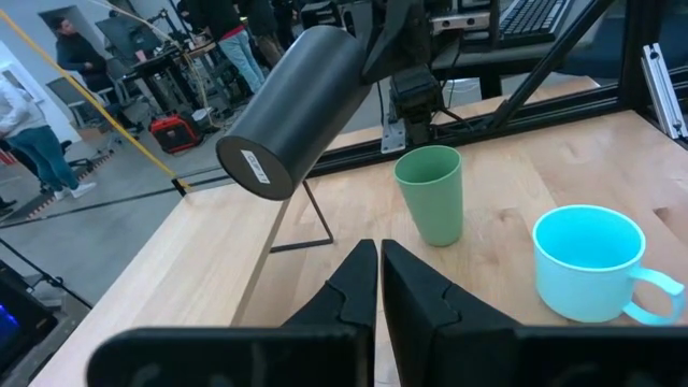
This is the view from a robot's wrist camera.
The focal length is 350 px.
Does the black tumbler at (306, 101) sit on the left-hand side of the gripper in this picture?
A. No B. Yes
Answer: B
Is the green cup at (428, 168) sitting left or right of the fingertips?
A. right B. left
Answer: A
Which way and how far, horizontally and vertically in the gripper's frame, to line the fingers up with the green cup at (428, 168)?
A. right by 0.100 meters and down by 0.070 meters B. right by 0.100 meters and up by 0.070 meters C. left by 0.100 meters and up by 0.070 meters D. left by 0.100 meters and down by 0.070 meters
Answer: A
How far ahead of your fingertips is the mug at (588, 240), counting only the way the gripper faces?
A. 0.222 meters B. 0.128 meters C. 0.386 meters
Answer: A
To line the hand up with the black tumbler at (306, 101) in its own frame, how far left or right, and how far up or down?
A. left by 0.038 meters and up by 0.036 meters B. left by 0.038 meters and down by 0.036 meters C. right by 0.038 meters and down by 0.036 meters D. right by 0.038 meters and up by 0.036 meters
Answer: A
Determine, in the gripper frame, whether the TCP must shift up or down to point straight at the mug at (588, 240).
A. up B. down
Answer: B
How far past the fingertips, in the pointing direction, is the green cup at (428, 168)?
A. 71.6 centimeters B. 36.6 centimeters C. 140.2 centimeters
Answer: B
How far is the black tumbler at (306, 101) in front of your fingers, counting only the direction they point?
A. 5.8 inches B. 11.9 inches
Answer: A
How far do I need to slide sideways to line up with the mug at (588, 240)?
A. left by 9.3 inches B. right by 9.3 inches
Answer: B
